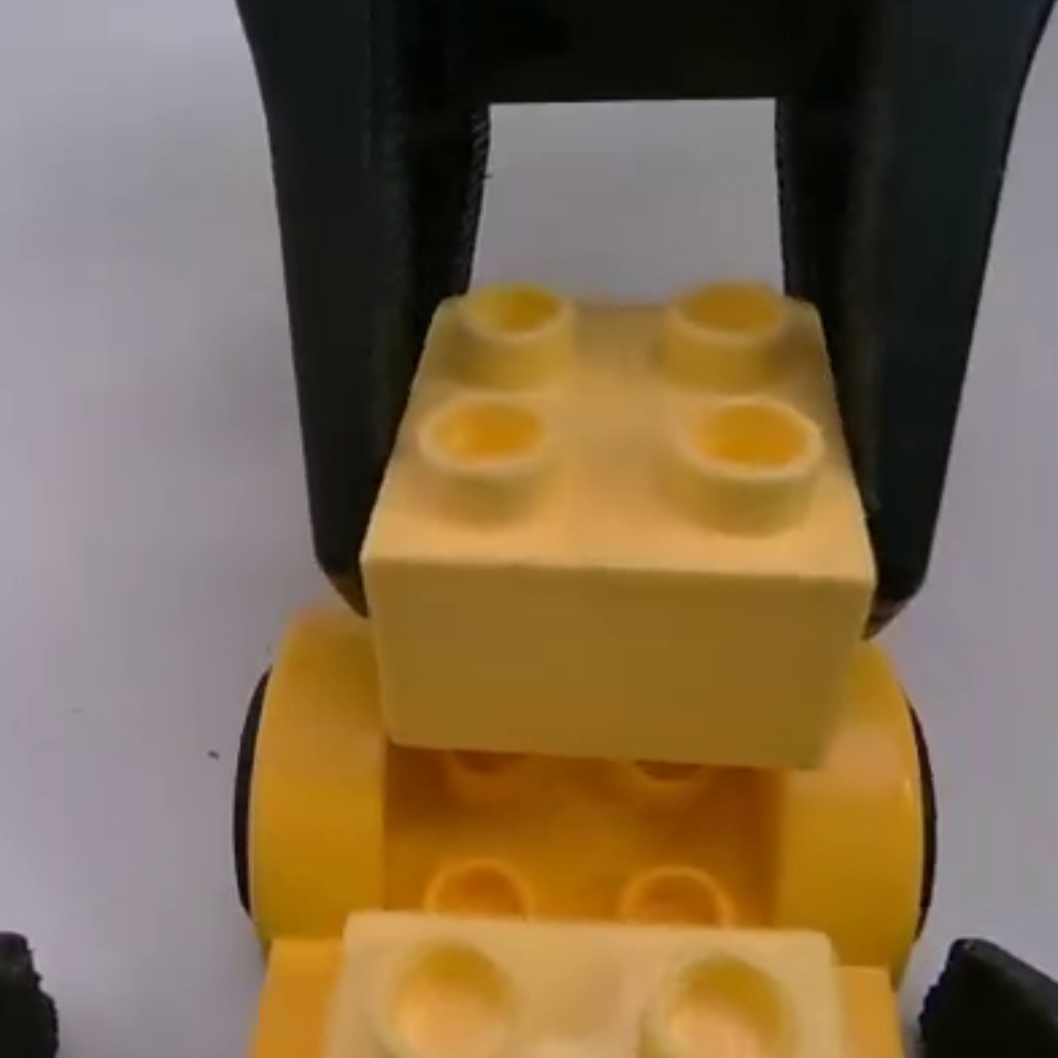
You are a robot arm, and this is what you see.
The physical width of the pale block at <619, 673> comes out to 33mm.
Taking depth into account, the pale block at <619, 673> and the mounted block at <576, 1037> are 24mm apart.
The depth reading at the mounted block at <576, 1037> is 65mm.
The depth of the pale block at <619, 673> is 74mm.
